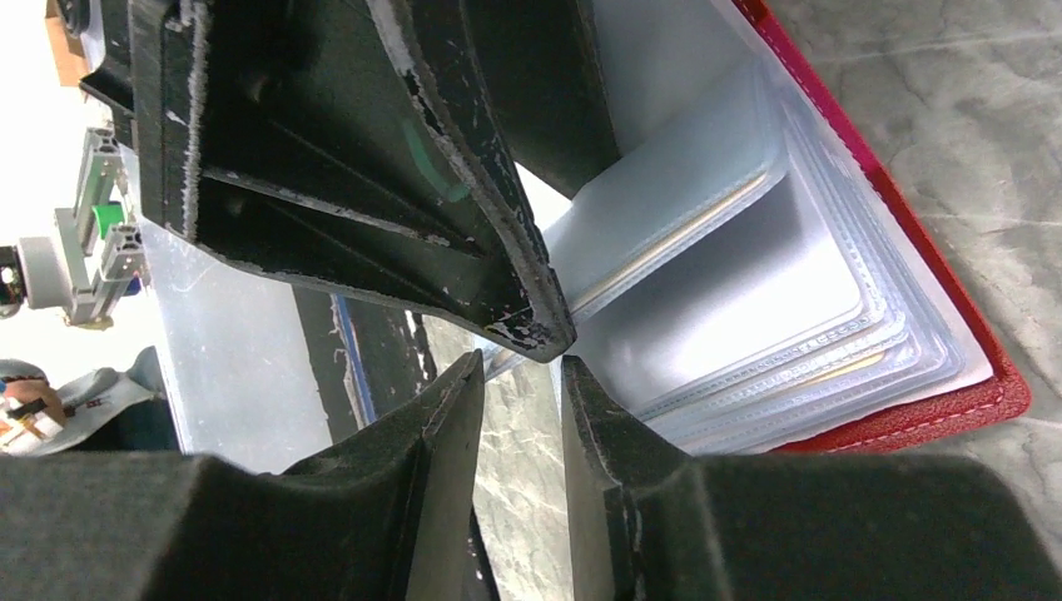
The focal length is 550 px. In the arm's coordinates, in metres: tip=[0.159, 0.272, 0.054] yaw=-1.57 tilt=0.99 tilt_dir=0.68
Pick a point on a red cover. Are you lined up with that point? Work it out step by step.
Red cover: at (993, 401)
Going straight down, the gripper lands at: (615, 338)
Offset right in the image ≈ 0.098 m
Offset up in the image ≈ 0.004 m
Image right, in the arm's axes = (cos(yaw), sin(yaw)) = (cos(-1.57), sin(-1.57)) = (0.001, -1.000)
Image up, in the arm's axes = (-sin(yaw), cos(yaw)) = (1.000, 0.001)
Move = offset right × image right + offset up × image up = 0.098 × (0.001, -1.000) + 0.004 × (1.000, 0.001) = (0.004, -0.098) m
New position = tip + move = (0.159, 0.272) + (0.004, -0.098) = (0.163, 0.174) m
Length of the move = √(0.004² + (-0.098)²) = 0.098 m
Lined up (within 0.02 m)? 0.098 ≥ 0.02, so no
